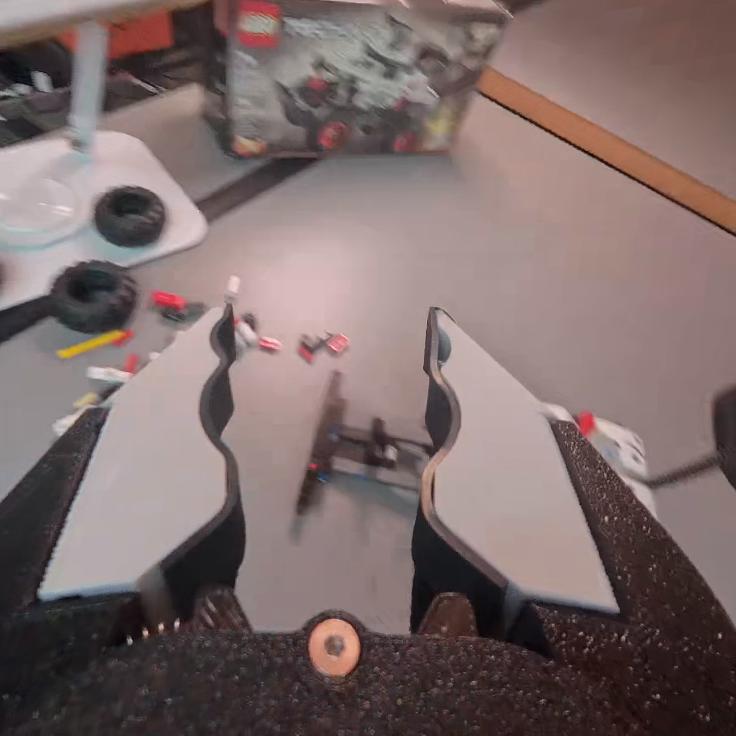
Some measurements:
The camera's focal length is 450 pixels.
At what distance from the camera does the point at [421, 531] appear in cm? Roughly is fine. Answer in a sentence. Looking through the camera, the point at [421, 531] is about 8 centimetres away.
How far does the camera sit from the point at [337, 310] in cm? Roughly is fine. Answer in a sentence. The point at [337, 310] appears at a camera distance of 37 centimetres.
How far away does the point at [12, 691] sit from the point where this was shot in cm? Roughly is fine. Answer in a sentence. The distance from the camera to the point at [12, 691] is 5 centimetres.
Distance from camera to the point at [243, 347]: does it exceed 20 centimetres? yes
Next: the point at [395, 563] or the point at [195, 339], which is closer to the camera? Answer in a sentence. In the comparison between the point at [395, 563] and the point at [195, 339], the closer to the camera is the point at [195, 339].
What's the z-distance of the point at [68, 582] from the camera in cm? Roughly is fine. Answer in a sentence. Measured from the camera, the point at [68, 582] is 6 centimetres away.
